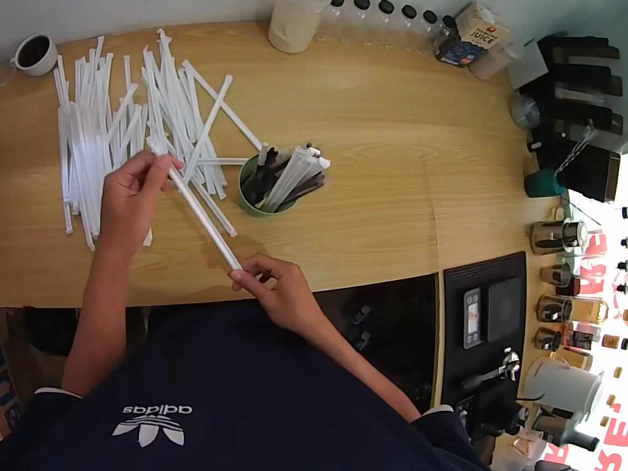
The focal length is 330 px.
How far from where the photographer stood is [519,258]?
2.384ft

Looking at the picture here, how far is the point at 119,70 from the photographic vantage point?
1.617 feet

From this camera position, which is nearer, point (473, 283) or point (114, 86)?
point (114, 86)

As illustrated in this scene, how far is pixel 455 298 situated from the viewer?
0.650 meters

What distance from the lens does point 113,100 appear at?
19.16 inches

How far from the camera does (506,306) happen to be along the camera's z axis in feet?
2.158

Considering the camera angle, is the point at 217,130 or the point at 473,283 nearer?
the point at 217,130

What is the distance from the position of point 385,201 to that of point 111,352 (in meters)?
0.531

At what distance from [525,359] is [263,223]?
788 millimetres

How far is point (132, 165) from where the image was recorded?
32.4 cm

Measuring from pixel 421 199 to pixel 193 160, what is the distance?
1.460 feet

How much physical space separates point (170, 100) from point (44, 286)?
41.7cm

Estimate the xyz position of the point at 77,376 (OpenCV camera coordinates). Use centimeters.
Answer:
(-26.9, 17.4, 29.2)

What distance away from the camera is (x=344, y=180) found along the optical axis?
622mm

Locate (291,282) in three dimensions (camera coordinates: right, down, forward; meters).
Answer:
(-0.028, 0.060, 0.419)

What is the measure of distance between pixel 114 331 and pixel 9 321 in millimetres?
684

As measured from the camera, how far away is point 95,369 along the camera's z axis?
0.981 feet

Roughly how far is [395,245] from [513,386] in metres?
0.548

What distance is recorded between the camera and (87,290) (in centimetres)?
31.2

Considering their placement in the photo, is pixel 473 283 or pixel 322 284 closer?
pixel 322 284

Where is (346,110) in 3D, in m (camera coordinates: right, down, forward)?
(0.071, -0.240, 0.616)
